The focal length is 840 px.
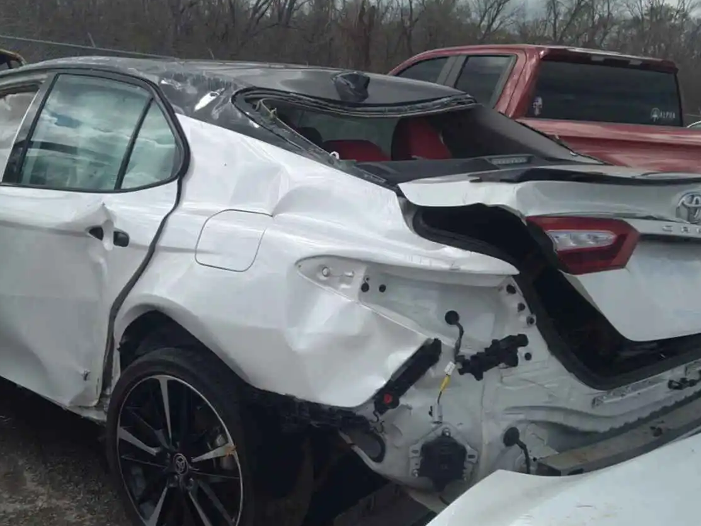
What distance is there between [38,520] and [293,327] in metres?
1.61

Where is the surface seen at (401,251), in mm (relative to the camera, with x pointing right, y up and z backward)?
(132, 31, -2244)

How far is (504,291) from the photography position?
2.33 m

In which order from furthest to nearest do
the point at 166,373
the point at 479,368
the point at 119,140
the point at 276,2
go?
the point at 276,2, the point at 119,140, the point at 166,373, the point at 479,368

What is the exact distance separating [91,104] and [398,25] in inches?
1262

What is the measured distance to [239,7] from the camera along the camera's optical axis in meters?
32.2

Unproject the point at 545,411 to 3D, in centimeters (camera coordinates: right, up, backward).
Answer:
(54, -42, -240)

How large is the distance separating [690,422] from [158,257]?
179 cm

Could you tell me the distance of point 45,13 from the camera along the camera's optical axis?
86.2ft

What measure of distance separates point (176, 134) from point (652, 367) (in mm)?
1757

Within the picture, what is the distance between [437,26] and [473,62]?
2987cm

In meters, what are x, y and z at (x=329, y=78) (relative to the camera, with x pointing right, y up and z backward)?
(-0.09, 0.73, -3.34)

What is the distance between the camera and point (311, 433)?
2.58 metres

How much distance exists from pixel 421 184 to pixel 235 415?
0.87 meters

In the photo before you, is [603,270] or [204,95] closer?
[603,270]

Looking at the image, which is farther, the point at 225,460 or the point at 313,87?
the point at 313,87

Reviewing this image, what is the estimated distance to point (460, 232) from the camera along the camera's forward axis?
246cm

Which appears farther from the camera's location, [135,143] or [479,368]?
[135,143]

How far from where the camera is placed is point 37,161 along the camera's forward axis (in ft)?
11.3

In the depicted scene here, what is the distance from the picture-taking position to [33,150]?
348 cm

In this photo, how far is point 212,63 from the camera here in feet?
11.1

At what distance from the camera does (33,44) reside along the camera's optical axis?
15090 millimetres

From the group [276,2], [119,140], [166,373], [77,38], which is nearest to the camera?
[166,373]
